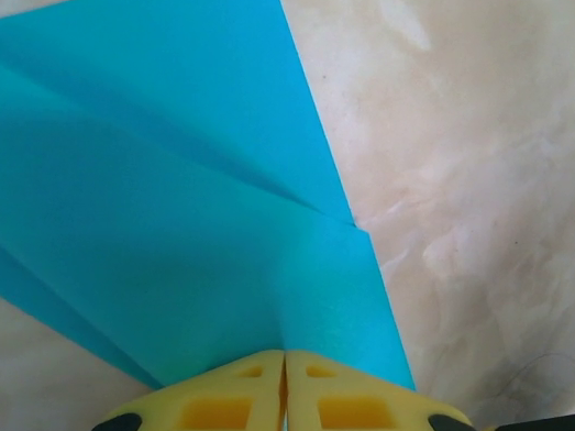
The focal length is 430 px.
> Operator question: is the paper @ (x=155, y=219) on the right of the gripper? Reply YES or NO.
NO
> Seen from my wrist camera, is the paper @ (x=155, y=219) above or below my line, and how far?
37 mm up
